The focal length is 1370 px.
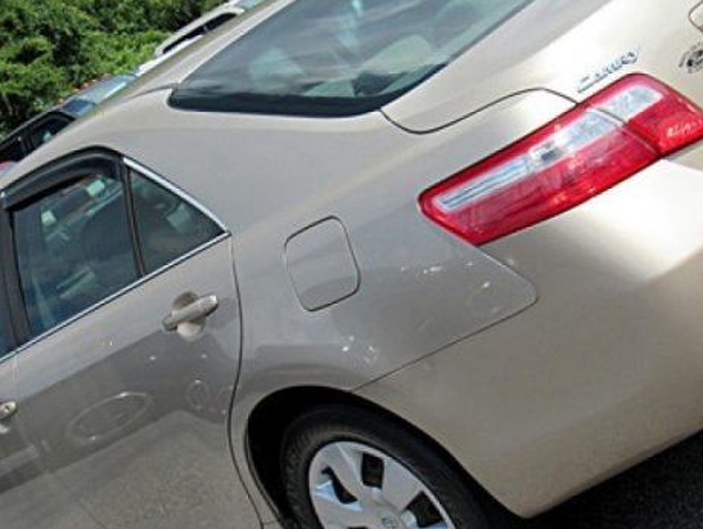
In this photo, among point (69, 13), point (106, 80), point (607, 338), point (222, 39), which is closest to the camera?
point (607, 338)

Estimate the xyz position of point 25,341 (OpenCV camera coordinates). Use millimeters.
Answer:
(-1014, 238, 4313)

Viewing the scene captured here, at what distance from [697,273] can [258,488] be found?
139 centimetres

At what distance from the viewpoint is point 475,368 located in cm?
318

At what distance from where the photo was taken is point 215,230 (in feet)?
12.0

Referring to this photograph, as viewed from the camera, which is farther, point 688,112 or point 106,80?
point 106,80

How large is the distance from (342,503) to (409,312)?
0.68 m

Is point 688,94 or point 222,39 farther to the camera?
point 222,39

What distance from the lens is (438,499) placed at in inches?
133

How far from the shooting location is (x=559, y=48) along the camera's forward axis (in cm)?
317

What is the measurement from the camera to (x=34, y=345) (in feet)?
13.9

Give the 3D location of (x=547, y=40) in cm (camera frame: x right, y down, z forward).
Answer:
(46, -53, 321)

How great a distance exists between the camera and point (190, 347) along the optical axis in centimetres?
368

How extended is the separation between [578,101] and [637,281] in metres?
0.43

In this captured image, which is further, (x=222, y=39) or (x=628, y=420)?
(x=222, y=39)

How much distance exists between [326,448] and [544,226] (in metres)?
0.91

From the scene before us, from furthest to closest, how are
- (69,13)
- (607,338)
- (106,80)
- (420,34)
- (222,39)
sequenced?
(69,13), (106,80), (222,39), (420,34), (607,338)

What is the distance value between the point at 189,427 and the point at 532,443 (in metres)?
1.04

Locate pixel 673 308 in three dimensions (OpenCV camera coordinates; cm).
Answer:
(71, 10, 301)

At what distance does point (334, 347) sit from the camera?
10.9 ft

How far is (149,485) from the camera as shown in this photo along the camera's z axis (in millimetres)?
4022

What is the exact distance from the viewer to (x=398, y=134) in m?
3.30

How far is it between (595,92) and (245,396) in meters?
1.20
